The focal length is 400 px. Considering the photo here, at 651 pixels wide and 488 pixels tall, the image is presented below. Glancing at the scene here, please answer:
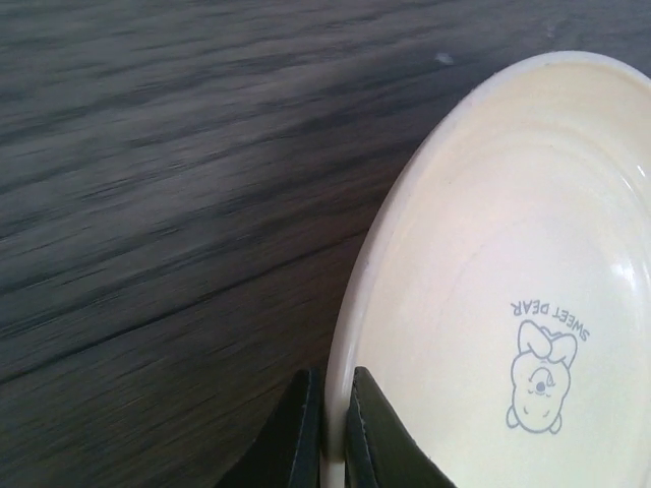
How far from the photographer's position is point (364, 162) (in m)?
0.13

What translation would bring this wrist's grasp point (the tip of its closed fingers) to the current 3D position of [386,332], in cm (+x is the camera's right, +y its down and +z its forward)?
(1.4, -1.2, 0.9)

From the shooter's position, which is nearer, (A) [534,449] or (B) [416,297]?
(B) [416,297]

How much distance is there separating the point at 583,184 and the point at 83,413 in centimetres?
16.2

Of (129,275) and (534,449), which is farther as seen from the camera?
(534,449)

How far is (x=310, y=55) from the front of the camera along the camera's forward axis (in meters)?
0.13

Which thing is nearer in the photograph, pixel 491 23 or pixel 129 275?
pixel 129 275

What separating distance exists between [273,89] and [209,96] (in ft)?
0.07

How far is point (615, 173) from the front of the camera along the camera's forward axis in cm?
13.5

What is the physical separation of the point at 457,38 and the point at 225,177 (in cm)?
10.7

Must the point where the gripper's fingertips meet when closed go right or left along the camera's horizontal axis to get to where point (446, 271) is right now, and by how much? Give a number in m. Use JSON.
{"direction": "right", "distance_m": 0.032}

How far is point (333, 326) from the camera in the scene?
0.12 meters

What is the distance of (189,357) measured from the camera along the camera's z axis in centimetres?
10.8

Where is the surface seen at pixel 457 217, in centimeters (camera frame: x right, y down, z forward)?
(3.6, -0.9, 11.3)

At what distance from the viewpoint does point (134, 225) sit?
0.11 metres

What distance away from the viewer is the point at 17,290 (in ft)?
0.32

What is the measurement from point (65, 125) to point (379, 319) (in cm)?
9.6

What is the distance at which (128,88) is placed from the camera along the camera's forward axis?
0.11 m

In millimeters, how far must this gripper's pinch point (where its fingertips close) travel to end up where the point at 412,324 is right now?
29

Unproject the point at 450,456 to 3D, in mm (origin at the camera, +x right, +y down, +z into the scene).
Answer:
(36, 62, 117)

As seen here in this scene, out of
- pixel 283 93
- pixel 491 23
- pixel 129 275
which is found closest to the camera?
pixel 129 275

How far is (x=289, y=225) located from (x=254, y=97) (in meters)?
0.04

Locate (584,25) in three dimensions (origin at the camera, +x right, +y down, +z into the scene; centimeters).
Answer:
(11.7, -10.2, 18.1)

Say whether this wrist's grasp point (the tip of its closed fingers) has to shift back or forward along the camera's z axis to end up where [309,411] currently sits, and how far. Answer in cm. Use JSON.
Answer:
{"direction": "back", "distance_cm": 2.5}

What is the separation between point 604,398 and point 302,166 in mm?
138

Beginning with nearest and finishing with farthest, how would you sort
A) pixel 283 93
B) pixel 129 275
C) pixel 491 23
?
pixel 129 275 → pixel 283 93 → pixel 491 23

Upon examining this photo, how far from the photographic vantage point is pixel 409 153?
14.0 centimetres
